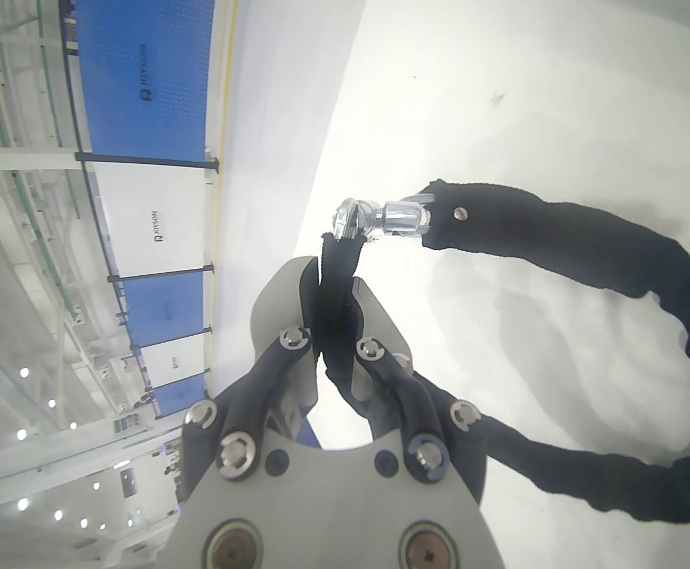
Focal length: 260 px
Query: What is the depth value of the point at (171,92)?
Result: 2.09 m
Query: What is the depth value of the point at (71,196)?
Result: 2.91 m
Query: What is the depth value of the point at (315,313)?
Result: 0.11 m
